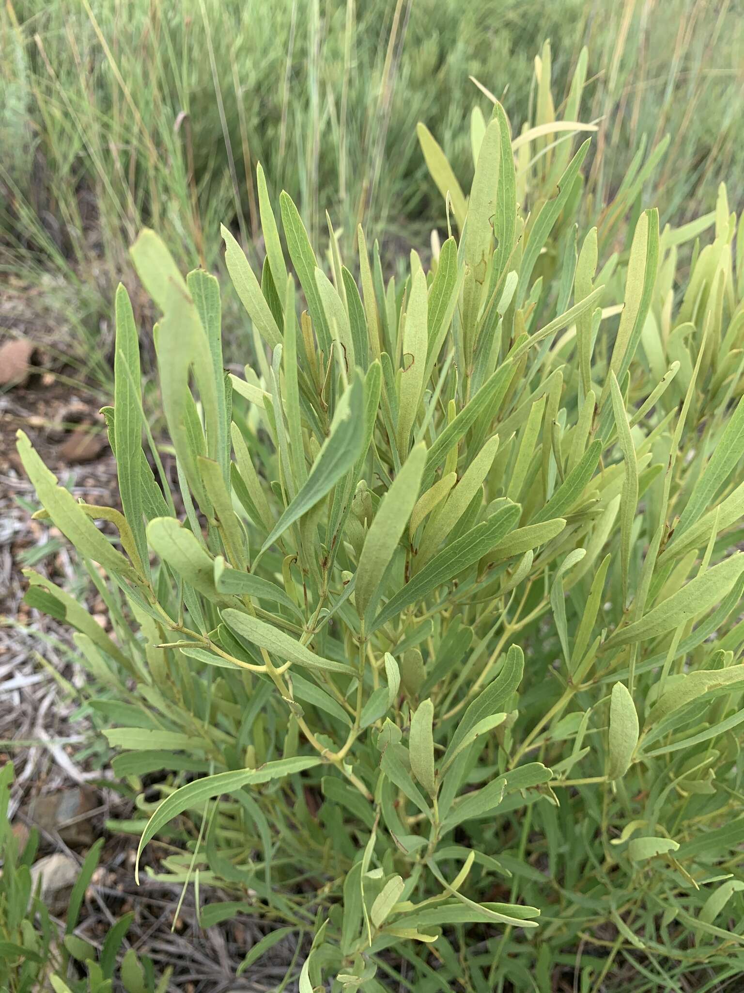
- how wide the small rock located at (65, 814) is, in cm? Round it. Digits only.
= 5
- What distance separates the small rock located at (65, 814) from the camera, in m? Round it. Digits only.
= 0.73
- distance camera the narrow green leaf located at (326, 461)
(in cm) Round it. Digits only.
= 32
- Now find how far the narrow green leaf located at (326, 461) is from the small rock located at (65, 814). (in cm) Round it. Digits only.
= 52
